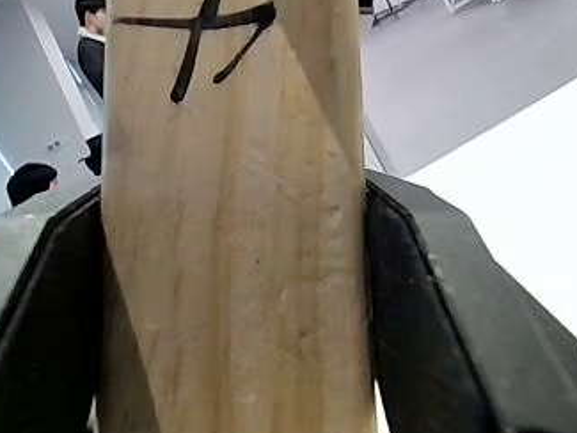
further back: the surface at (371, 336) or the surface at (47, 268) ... The surface at (371, 336)
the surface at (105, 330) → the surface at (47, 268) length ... 0.8 inches
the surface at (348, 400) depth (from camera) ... 3.2 inches
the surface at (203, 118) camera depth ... 3.1 inches
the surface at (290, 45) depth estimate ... 3.1 inches
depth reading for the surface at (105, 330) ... 3.1 inches
